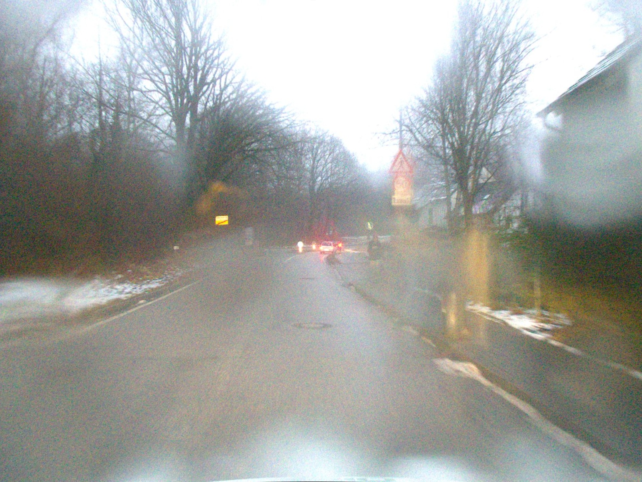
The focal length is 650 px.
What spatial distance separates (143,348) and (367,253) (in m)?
11.7

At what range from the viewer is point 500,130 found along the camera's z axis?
2433 centimetres

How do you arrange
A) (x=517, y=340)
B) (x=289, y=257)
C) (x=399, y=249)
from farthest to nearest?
(x=289, y=257)
(x=399, y=249)
(x=517, y=340)

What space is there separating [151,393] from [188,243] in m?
34.1

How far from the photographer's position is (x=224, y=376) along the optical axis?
25.1ft

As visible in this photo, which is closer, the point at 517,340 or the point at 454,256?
the point at 517,340

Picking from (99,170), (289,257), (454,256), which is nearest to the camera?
(454,256)

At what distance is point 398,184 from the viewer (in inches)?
792

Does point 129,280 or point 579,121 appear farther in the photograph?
point 129,280

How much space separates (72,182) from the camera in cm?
2038

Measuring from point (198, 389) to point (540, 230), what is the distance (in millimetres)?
5115

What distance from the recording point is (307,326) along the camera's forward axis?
12.0m

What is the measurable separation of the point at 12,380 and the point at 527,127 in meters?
20.2

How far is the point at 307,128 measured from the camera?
37125 millimetres

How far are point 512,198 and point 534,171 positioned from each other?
6.21 ft

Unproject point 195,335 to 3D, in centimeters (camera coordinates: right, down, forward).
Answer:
(-208, 149, 1069)

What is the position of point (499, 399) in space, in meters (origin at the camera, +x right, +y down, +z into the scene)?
(1.81, 1.54, 6.64)

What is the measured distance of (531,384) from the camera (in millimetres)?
6586

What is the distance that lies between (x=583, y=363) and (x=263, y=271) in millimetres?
37882

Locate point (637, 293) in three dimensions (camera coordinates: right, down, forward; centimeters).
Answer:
(350, 55, 723)

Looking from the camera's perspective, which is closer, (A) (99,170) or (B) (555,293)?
(B) (555,293)

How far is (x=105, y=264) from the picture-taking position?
24520mm

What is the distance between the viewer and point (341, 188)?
20.2 metres
